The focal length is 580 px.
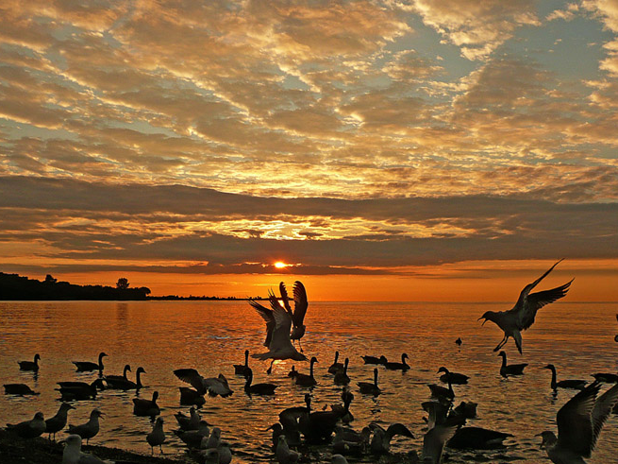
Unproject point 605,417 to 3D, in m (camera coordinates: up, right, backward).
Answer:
(-3.63, 5.81, -10.89)

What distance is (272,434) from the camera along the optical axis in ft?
58.4

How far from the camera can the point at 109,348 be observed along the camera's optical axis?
47265 mm

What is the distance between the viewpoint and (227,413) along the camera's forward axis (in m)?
21.9

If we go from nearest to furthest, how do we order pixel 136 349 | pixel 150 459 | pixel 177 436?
pixel 150 459 → pixel 177 436 → pixel 136 349

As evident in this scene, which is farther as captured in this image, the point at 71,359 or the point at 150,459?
the point at 71,359

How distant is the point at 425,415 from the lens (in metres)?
21.1

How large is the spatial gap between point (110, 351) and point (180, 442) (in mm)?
29863

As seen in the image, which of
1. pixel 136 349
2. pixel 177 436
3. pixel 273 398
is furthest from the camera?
pixel 136 349

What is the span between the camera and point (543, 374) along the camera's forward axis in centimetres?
3343

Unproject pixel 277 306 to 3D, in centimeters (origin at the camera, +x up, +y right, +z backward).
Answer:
(-263, -108, -2018)

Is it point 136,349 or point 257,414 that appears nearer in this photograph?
point 257,414

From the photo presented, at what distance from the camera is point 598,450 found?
1624 cm

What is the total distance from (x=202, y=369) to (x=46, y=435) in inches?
656

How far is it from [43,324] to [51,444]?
2609 inches

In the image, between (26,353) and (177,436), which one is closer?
(177,436)

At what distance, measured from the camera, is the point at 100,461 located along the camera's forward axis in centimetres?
1179

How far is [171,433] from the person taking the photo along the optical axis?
1866cm

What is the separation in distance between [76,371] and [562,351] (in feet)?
124

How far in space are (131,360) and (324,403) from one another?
767 inches

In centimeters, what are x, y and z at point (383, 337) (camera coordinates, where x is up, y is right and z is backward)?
(-1181, 832, -6337)

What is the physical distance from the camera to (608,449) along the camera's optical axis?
1643 cm

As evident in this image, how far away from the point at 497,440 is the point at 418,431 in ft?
9.88
